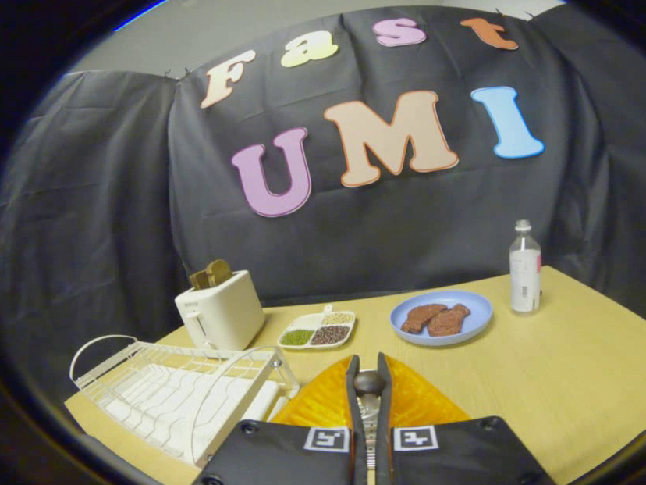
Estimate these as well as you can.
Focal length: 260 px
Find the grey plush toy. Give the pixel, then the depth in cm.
grey plush toy not visible
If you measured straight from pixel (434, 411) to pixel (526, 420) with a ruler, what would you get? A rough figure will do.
~23 cm
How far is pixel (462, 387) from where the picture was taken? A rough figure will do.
~24 cm
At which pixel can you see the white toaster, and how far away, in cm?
(221, 316), 46 cm
